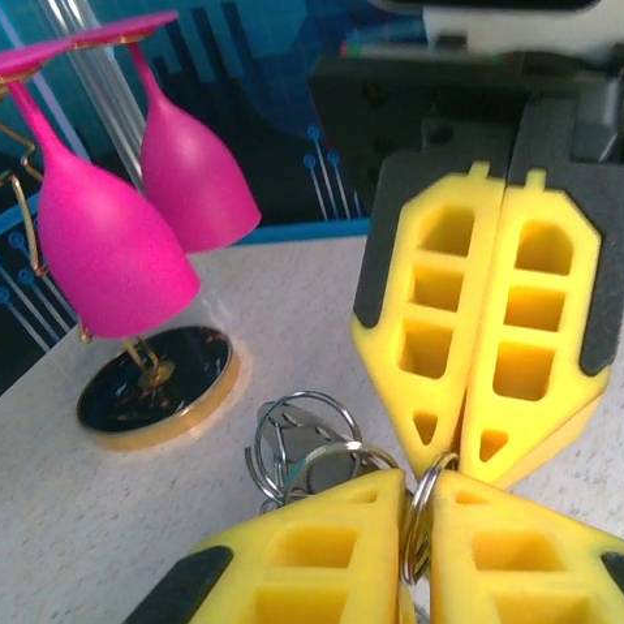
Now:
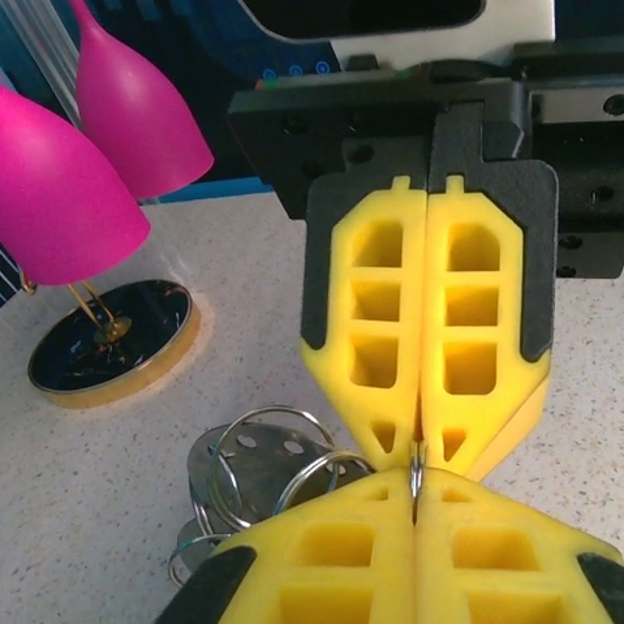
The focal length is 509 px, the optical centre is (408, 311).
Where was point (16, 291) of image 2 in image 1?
[68, 330]
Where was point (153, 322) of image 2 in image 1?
[194, 368]
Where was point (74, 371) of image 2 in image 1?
[119, 415]
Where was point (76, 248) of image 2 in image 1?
[133, 304]
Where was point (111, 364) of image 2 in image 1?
[153, 408]
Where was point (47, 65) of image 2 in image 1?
[111, 122]
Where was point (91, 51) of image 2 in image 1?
[157, 121]
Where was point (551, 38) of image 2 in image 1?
moved
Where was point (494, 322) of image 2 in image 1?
moved
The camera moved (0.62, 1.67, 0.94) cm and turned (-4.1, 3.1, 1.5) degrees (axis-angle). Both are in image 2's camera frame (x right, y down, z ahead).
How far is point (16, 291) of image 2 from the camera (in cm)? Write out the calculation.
In image 1: (68, 330)
Lens distortion: too large to triangulate
Depth ~ 60.7 cm
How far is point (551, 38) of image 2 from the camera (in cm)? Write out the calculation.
In image 1: it moved, so can't triangulate
Depth ~ 11.3 cm
